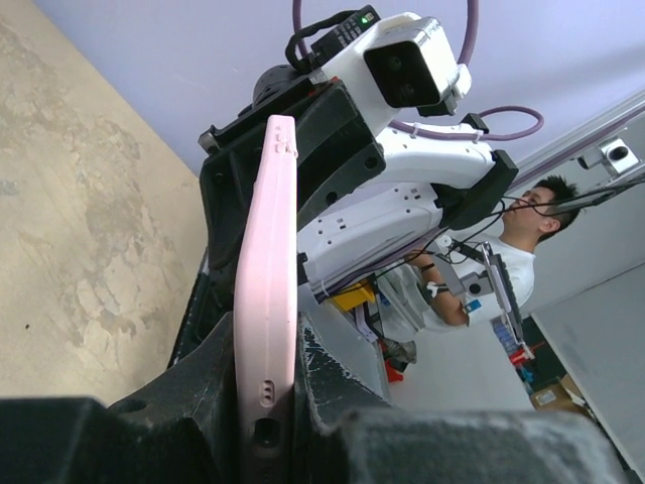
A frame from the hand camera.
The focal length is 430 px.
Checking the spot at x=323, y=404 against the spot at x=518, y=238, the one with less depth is the spot at x=323, y=404.
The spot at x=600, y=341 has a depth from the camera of two hundred eighty-three centimetres.
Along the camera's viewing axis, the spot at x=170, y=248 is sixty centimetres out.
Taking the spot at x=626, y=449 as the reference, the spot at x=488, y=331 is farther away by fifty-six centimetres.
